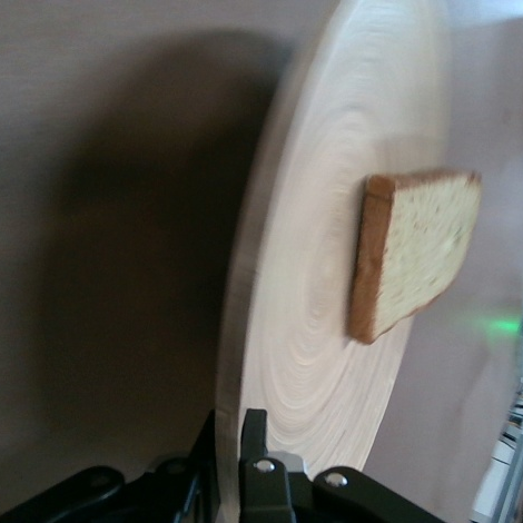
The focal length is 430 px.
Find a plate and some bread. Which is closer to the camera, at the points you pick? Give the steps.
Plate: at (326, 223), depth ≈ 21.4 cm
Bread: at (415, 250), depth ≈ 27.3 cm
Compare the depths: 21.4 < 27.3
Closer to the camera: plate
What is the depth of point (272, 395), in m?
0.197
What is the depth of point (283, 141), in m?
0.124
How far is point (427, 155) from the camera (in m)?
0.302
